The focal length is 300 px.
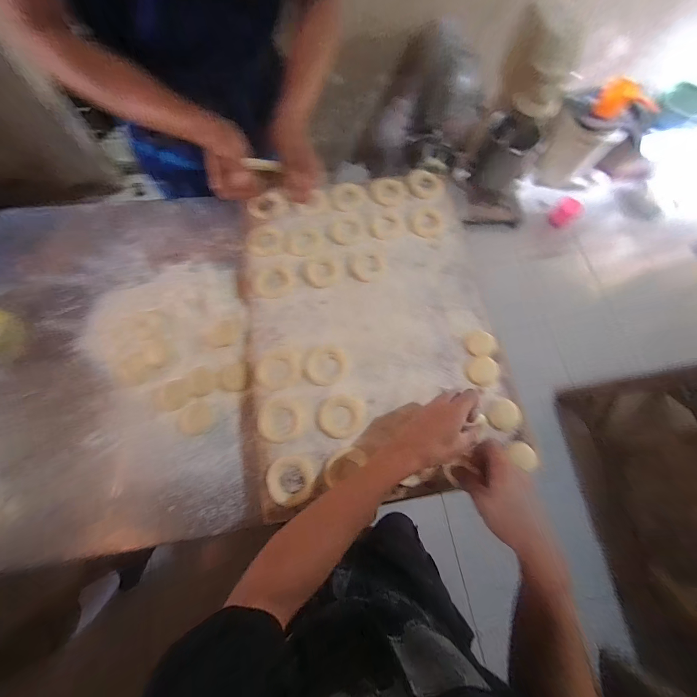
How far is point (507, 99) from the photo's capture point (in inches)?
53.06

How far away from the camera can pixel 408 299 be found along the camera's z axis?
1.763ft

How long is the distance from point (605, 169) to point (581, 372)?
1.361 metres

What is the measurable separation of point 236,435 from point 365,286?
33.3 cm

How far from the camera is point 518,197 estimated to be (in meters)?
1.776

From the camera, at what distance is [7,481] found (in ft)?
1.476

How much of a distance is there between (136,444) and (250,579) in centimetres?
29.5

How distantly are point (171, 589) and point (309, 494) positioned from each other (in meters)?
1.250

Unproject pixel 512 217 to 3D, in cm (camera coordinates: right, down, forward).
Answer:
(98.2, -78.4, 181.7)

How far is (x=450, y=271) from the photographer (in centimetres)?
56.0

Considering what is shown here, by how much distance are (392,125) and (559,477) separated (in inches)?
82.10

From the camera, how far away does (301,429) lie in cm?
46.0

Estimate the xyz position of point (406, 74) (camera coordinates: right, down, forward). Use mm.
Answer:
(255, -1204, 1335)

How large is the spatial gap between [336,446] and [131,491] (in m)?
0.315

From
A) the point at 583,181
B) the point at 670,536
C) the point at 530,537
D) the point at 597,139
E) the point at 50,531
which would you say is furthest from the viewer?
the point at 583,181

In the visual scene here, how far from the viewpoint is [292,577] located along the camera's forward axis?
12.33 inches

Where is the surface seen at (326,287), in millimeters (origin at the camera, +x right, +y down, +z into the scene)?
(-39, -107, 534)

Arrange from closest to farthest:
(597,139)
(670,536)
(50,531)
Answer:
(50,531), (670,536), (597,139)

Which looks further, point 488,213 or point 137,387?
point 488,213

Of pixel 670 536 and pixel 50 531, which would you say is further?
pixel 670 536

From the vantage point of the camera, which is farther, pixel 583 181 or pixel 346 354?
pixel 583 181

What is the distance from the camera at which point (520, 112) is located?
4.388 ft

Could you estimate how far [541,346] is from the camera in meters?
1.558
